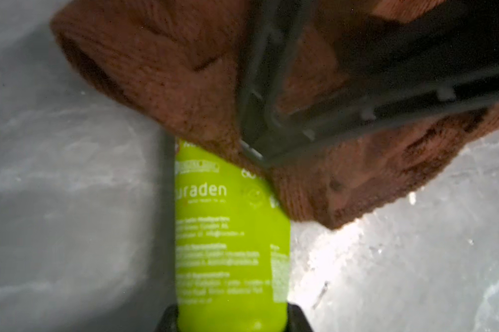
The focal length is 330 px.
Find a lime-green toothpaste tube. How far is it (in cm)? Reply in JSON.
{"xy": [233, 225], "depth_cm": 8.8}
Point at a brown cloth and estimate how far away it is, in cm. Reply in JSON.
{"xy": [153, 34], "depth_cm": 8.8}
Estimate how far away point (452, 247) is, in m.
0.127
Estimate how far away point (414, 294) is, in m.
0.119
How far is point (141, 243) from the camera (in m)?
0.100
